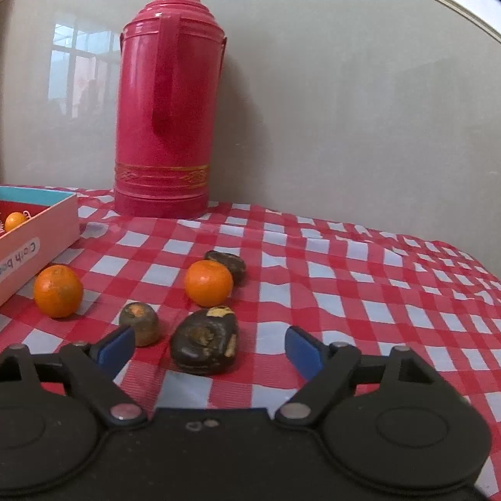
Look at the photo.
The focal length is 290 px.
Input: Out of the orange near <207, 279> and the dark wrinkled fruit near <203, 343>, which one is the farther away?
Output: orange
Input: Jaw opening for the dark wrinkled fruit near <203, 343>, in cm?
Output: 4.3
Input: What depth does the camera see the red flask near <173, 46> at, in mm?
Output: 252
